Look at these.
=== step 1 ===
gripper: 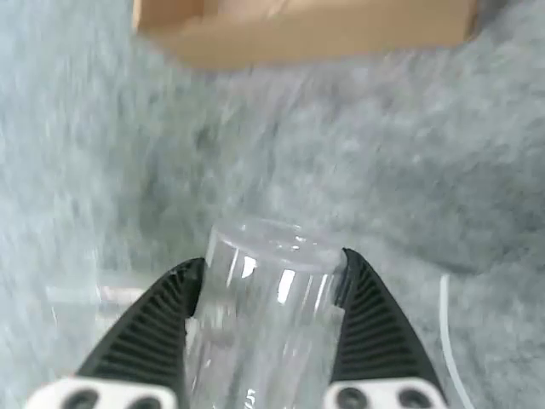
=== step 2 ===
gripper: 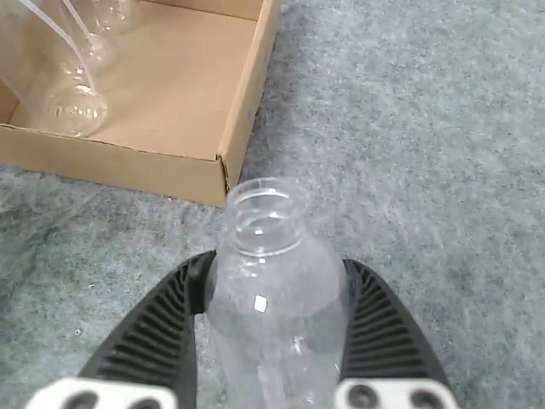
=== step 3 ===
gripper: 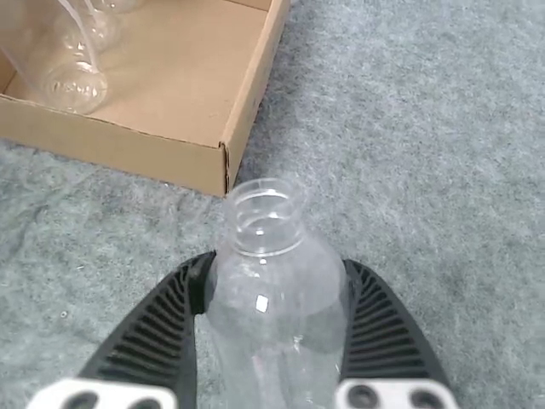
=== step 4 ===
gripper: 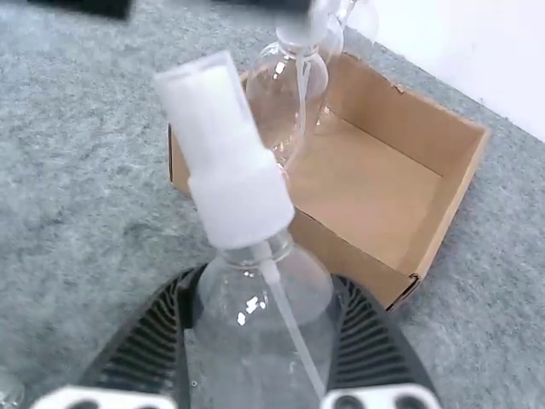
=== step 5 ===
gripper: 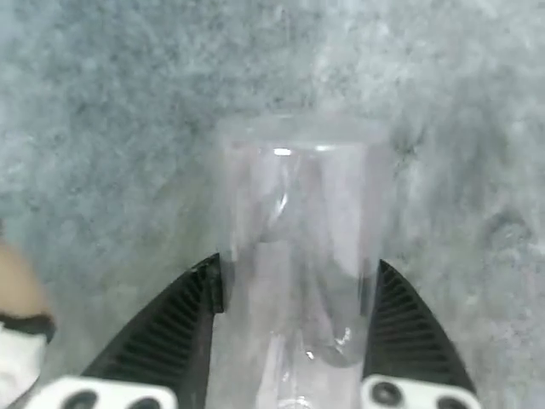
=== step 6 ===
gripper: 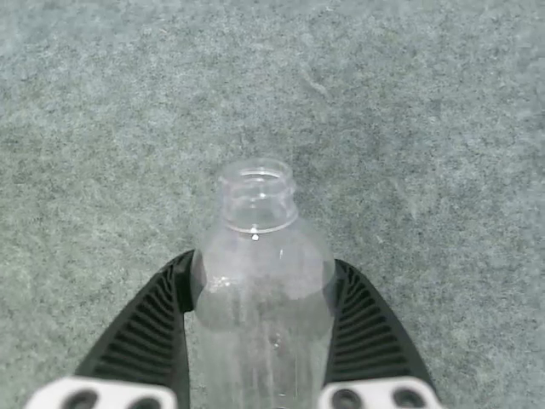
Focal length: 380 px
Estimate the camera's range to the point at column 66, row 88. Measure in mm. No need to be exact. 269 mm.
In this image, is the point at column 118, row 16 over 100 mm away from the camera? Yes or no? yes
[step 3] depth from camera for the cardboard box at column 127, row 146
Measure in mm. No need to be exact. I'd estimate 203 mm.
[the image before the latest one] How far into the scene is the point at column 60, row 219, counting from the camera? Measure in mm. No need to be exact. It's about 124 mm away.
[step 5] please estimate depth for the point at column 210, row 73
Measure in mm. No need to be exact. 114 mm, roughly.
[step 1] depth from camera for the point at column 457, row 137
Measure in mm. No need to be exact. That's 190 mm.
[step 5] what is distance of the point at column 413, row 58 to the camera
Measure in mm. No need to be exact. Looks like 114 mm.
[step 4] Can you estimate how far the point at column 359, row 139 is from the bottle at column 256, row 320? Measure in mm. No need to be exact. approx 237 mm
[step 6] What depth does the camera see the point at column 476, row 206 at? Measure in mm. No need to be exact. Roughly 255 mm.
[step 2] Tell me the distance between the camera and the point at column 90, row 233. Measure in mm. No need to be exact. The point at column 90, row 233 sits about 226 mm away.
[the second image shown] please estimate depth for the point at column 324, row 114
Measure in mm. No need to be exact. 279 mm.
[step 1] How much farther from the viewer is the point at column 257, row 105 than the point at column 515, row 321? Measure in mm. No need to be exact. Around 58 mm, I think.
